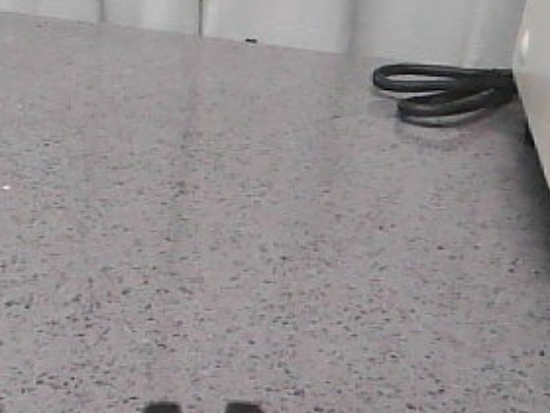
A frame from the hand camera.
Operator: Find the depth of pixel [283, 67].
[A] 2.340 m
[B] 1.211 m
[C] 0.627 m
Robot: [C] 0.627 m
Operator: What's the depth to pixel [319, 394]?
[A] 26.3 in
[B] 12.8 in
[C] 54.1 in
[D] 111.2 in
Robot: [B] 12.8 in
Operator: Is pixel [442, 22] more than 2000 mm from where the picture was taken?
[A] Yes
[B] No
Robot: [B] No
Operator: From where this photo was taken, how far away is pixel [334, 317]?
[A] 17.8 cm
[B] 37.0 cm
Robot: [B] 37.0 cm
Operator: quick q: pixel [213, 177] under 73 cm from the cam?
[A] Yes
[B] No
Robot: [A] Yes
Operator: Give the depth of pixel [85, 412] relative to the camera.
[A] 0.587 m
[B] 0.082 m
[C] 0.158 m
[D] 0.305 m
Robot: [D] 0.305 m
